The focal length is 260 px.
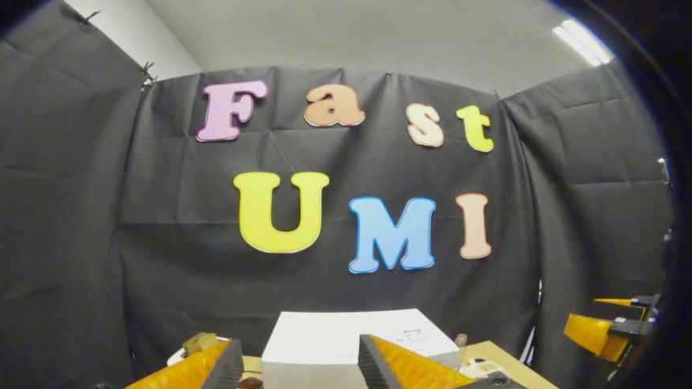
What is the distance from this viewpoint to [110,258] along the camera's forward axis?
585 millimetres

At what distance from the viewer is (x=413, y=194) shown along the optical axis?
1.039 meters

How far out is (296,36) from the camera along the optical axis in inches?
73.61

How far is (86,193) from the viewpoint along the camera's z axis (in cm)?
52.4

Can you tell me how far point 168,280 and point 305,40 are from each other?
2330mm

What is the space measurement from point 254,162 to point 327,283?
1.944 ft

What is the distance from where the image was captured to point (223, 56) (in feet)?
6.454

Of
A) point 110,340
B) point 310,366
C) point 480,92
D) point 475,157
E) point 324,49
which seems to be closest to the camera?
point 310,366

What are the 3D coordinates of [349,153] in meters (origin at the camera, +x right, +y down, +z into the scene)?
(0.018, -0.187, 1.026)

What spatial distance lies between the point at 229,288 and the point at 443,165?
106.5 cm

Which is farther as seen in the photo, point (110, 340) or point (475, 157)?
point (475, 157)

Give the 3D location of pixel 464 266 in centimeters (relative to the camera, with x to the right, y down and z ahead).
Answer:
(53.1, 32.8, 99.1)

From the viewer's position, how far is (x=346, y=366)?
394 millimetres

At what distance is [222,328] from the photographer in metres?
0.716

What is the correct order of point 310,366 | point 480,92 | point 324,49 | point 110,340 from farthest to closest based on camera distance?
1. point 324,49
2. point 480,92
3. point 110,340
4. point 310,366

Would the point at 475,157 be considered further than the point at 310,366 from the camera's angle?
Yes

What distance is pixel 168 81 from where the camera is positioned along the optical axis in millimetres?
925

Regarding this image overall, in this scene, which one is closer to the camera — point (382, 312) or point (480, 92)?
point (382, 312)

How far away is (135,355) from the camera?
0.558 m

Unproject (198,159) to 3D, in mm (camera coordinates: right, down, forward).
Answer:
(-567, -175, 872)

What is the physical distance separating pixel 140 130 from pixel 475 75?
265.0 centimetres

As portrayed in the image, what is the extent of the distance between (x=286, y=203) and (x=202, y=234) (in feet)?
1.109

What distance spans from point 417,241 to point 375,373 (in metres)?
0.938
